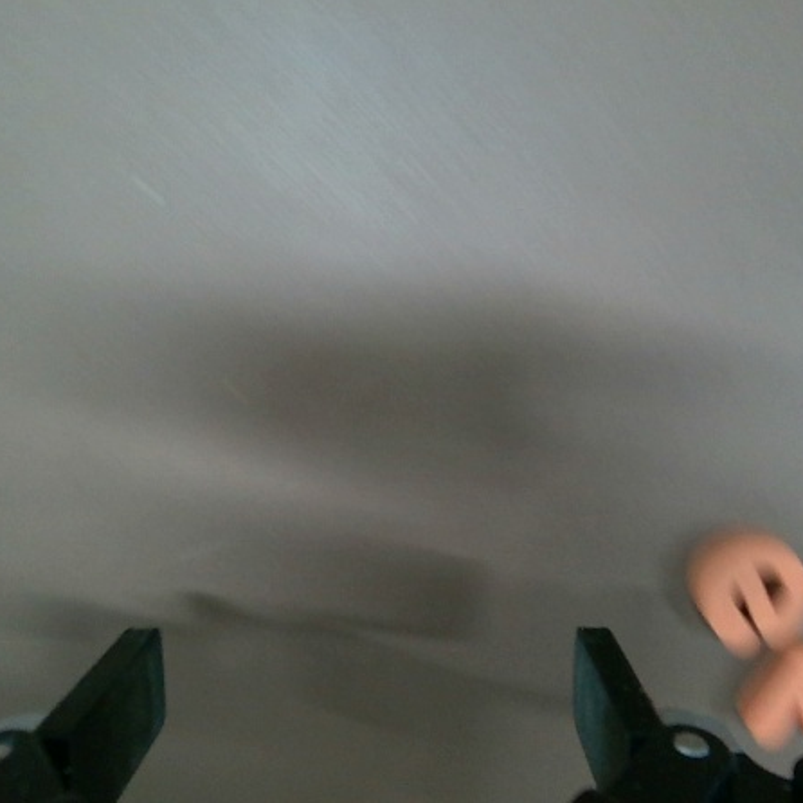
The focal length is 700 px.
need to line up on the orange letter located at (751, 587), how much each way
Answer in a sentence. Slide 8.8 cm right and 1.4 cm up.
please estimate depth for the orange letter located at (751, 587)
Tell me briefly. 16.0 cm, roughly.
